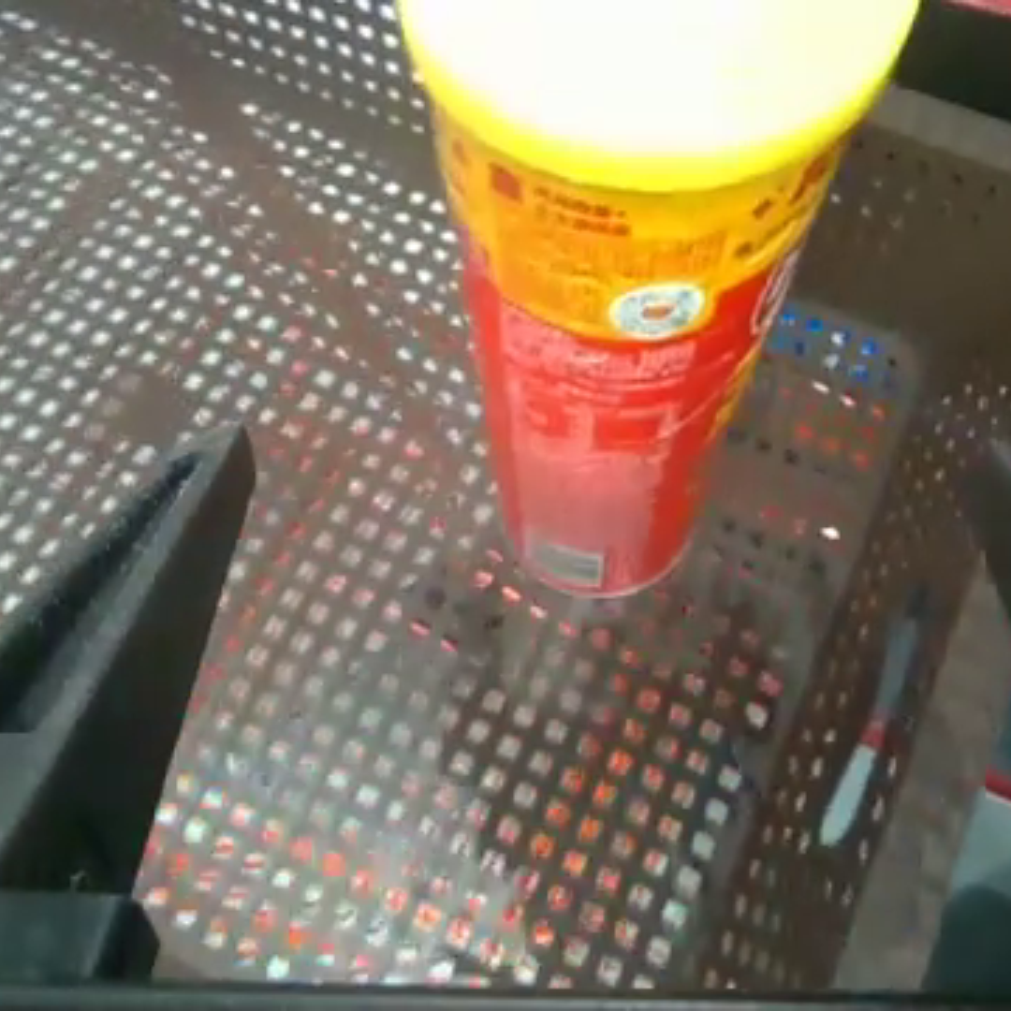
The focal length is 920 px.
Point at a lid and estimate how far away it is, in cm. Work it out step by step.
Location: (633, 94)
Opposite edges: (433, 95), (874, 95)
Apparent size = 874 − 433 = 441 px
True size ≈ 5.3 cm
Distance = focal length × true size / apparent size = 920 × 5.3 / 441 = 11.1 cm
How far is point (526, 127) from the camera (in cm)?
10.6
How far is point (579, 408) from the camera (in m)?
0.168
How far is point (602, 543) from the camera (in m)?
0.239
